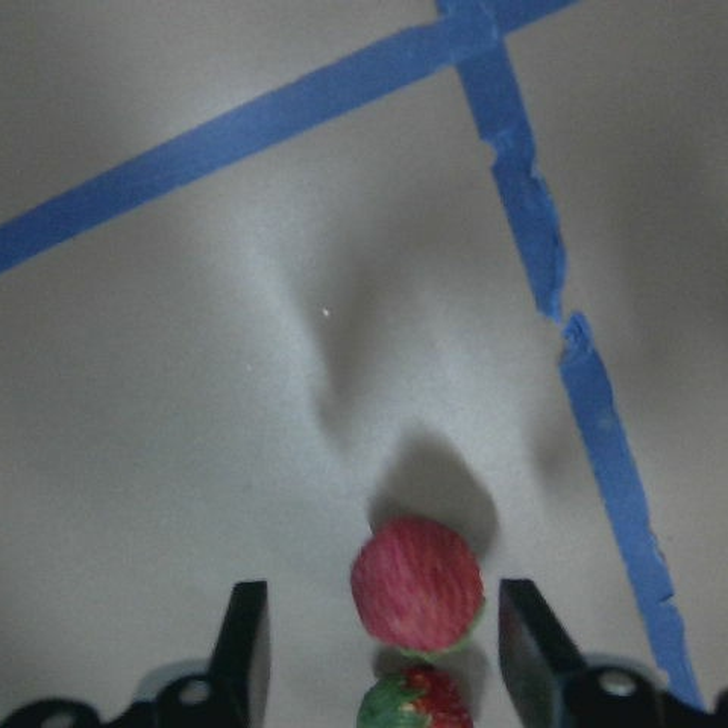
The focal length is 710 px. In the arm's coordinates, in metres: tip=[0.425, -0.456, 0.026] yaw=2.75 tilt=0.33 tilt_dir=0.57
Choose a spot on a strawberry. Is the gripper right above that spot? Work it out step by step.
Strawberry: at (420, 696)
Where the gripper would land: (390, 578)
Error right in the picture: about 0.009 m
Error up in the picture: about -0.042 m
Picture right, in the arm's axes = (cos(yaw), sin(yaw)) = (cos(2.75), sin(2.75)) = (-0.924, 0.382)
Picture up, in the arm's axes = (-sin(yaw), cos(yaw)) = (-0.382, -0.924)
Move = error right * picture right + error up * picture up = 0.009 * (-0.924, 0.382) + (-0.042) * (-0.382, -0.924) = (0.008, 0.042) m
New position = tip + move = (0.425, -0.456) + (0.008, 0.042) = (0.433, -0.414) m
Distance to move = sqrt(0.008^2 + 0.042^2) = 0.043 m
Lined up (within 0.02 m)? 0.043 >= 0.02, so no
